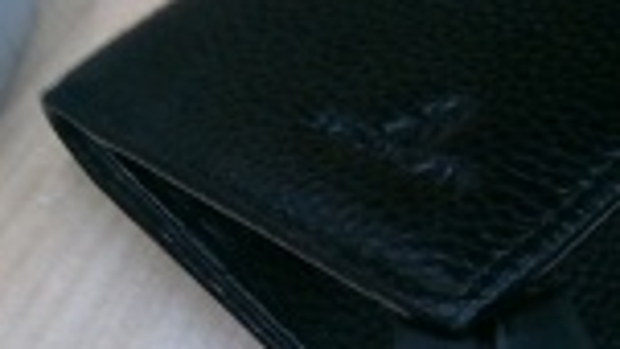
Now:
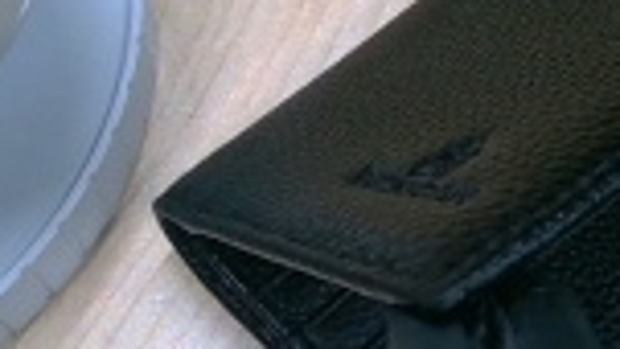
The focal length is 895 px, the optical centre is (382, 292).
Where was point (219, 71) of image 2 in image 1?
out of view
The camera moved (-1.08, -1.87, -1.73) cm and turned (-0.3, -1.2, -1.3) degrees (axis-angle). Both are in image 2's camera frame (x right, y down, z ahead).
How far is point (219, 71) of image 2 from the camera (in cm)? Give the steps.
Match in image 1: out of view, so can't triangulate
Depth by eye ≈ 18.5 cm
